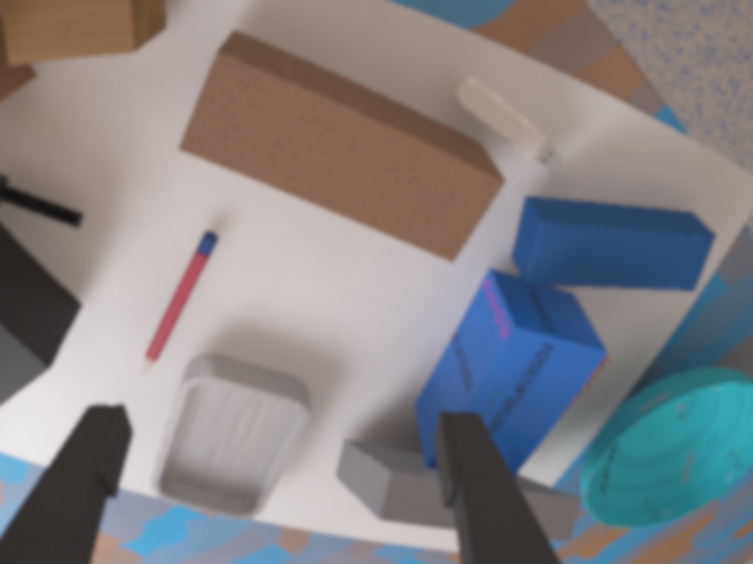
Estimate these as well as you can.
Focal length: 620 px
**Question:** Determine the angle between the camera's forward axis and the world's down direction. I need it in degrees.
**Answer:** 33

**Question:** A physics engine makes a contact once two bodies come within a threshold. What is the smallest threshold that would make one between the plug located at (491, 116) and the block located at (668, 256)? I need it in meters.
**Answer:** 0.015

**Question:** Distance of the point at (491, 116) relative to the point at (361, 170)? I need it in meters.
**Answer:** 0.059

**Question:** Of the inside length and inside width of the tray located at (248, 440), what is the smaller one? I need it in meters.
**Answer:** 0.059

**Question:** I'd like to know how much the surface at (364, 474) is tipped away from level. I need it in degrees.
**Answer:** 90

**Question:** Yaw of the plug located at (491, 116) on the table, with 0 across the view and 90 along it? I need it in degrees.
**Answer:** 37

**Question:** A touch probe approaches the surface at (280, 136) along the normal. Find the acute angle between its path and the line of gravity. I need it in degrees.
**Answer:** 0

